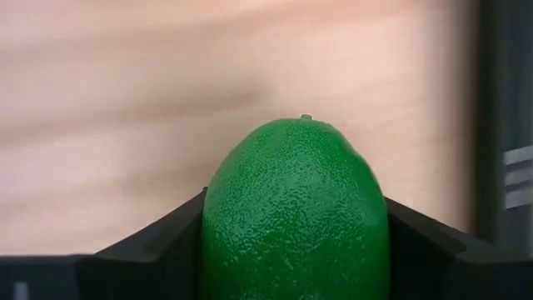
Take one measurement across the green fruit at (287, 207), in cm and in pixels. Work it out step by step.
Real size ≈ 5.3 cm
Opposite edges: (205, 207), (385, 207)
Size in pixels = 385 - 205 = 180 px
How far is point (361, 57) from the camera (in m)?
0.120
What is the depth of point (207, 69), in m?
0.114
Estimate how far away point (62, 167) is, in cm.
11.5
